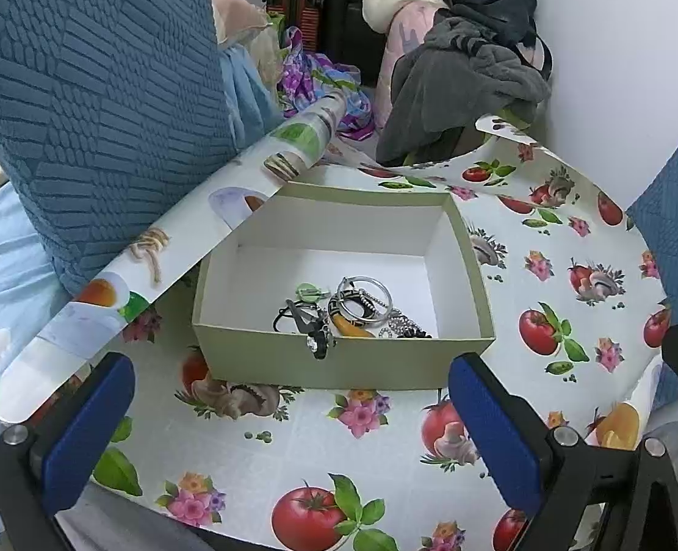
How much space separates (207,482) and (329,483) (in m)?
0.108

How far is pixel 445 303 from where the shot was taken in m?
0.395

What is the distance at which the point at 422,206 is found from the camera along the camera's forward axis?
1.302 feet

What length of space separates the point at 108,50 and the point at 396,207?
1.042ft

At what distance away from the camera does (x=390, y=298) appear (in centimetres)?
42.8

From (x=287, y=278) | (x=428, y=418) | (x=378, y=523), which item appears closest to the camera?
(x=378, y=523)

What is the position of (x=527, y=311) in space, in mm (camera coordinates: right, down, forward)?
(251, 50, 451)

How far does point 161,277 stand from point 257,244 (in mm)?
227

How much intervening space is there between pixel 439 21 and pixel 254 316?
976 mm

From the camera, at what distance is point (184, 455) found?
28.5 centimetres

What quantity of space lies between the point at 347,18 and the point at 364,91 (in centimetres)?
33.5

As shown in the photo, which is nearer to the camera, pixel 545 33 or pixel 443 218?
pixel 443 218

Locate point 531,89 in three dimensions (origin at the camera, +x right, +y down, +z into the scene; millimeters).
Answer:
(457, -410, 704)

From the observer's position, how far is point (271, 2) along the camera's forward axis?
52.06 inches

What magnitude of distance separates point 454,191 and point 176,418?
496 millimetres

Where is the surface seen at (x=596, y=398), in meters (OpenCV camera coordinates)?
(0.345, 0.166, 0.391)

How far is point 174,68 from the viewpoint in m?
0.321

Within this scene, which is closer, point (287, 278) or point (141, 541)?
point (141, 541)

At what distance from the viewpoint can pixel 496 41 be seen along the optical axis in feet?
2.624

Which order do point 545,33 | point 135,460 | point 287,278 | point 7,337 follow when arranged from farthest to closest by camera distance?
point 545,33
point 287,278
point 135,460
point 7,337

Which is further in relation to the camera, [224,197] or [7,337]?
[224,197]

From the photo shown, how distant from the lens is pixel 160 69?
0.978ft

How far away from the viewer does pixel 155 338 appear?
0.997 feet
